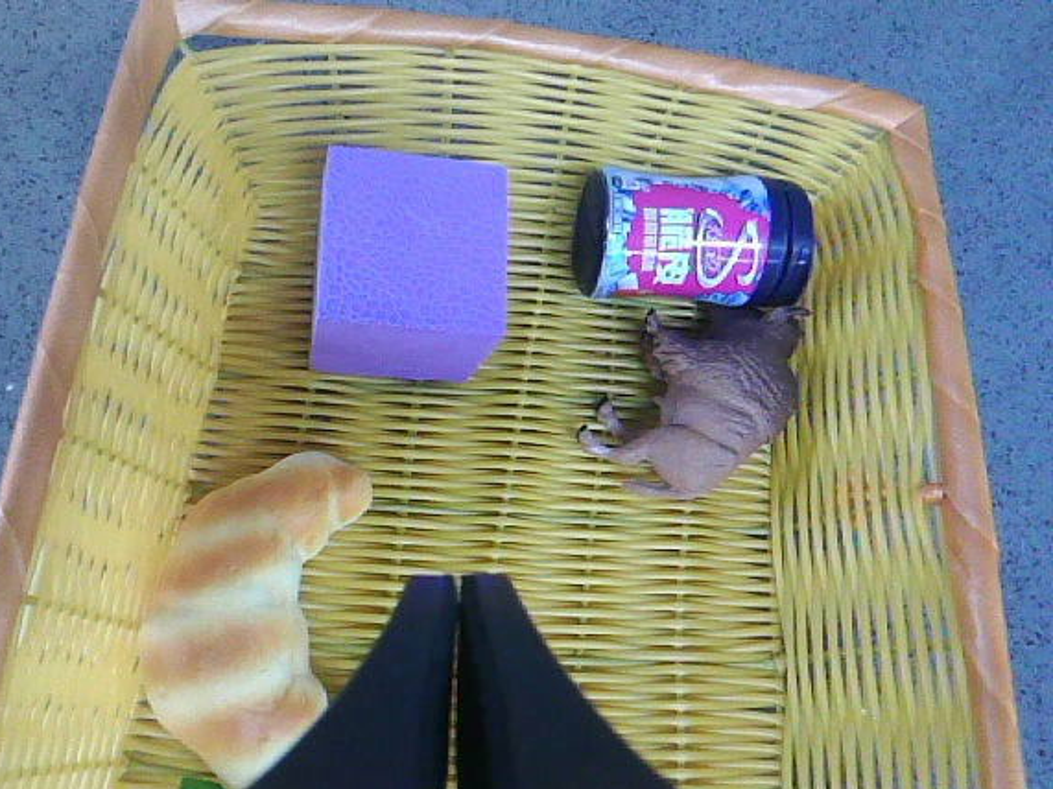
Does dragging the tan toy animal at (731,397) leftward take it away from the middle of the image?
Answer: no
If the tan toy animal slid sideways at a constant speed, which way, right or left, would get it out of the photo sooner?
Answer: right
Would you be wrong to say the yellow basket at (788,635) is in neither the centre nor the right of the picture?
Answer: yes
